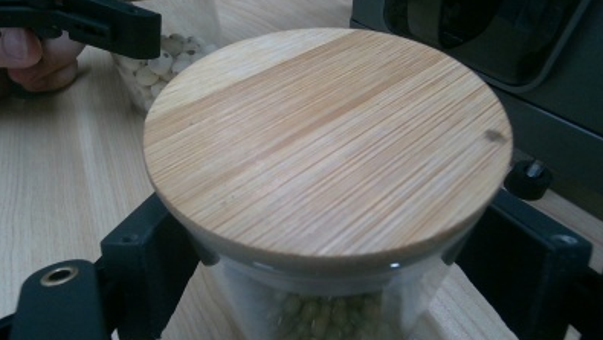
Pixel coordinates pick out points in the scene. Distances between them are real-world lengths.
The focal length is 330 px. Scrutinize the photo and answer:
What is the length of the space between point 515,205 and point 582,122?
0.394ft

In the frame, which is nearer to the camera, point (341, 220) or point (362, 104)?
point (341, 220)

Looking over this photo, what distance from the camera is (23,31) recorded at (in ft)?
0.644

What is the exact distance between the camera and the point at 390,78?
0.284ft

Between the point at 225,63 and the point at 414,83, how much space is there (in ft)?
0.154

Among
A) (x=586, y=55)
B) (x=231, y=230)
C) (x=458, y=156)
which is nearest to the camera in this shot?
(x=231, y=230)

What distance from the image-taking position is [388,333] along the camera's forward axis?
0.071m

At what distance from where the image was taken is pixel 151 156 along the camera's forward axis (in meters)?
0.060

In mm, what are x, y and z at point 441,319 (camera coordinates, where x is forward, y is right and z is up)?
(126, 53, -57)

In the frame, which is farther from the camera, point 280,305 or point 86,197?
point 86,197

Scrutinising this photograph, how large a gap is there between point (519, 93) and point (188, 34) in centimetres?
20.0

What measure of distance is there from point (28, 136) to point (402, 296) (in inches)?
10.86

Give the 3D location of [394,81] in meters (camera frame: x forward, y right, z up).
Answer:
(0.085, 0.024, 0.023)

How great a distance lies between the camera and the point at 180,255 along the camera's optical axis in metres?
0.079

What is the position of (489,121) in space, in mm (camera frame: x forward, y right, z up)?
(74, 42, 11)

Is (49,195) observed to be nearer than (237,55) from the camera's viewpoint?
No

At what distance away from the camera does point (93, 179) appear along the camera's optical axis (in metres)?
0.196

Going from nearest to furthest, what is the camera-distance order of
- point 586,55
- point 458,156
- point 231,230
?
point 231,230, point 458,156, point 586,55

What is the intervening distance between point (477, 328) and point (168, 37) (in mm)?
224

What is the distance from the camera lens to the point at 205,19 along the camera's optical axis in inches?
8.87

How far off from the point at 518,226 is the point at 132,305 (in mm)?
83

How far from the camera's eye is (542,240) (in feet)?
0.216

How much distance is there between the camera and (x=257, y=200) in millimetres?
62
